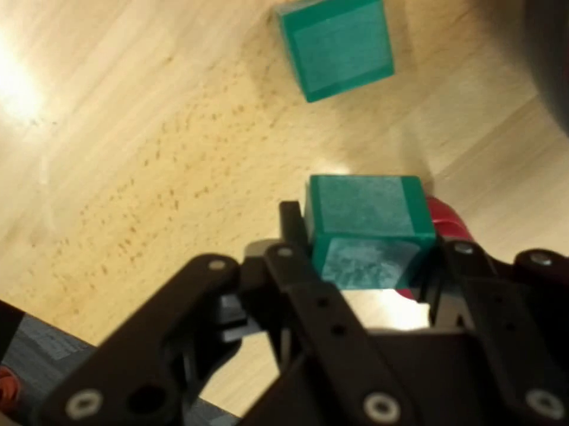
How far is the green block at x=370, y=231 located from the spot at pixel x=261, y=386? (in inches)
9.3 inches
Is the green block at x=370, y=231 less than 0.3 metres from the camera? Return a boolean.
True
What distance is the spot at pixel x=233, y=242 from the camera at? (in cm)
25.4 centimetres
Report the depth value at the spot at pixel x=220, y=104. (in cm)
21.1 centimetres
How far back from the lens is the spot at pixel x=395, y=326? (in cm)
30.8 centimetres
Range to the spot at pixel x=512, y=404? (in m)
0.068 metres
